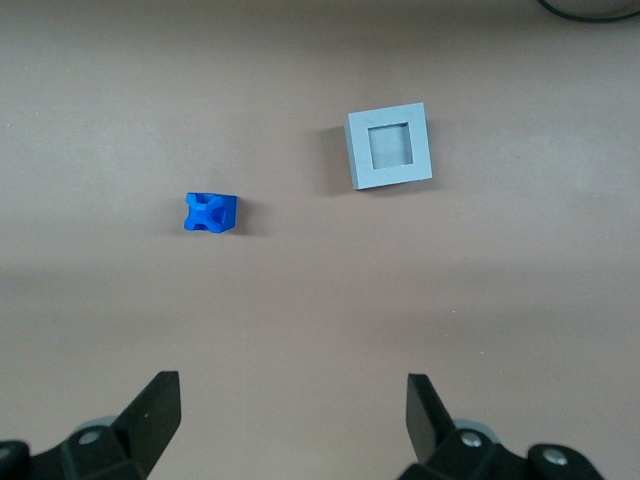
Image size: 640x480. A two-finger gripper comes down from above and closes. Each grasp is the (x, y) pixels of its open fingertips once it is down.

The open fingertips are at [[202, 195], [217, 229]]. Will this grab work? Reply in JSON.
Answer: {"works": false, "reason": "too_narrow"}

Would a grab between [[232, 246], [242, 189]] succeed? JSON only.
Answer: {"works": false, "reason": "misses"}

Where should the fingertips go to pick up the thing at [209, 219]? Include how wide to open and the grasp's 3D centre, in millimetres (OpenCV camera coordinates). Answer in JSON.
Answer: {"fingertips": [[197, 245], [219, 179]], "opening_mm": 87, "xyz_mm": [-144, -34, 478]}

